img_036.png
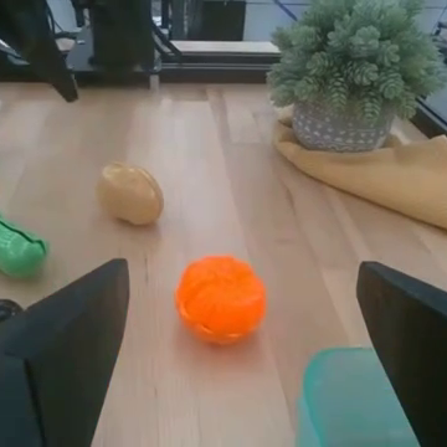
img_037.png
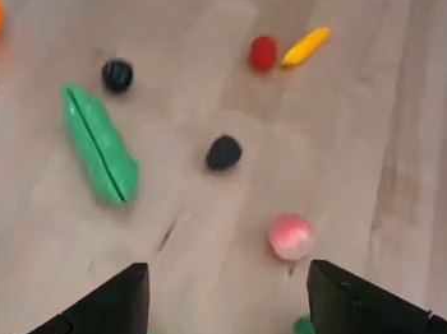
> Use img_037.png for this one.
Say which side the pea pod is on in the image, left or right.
left
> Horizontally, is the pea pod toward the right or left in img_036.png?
left
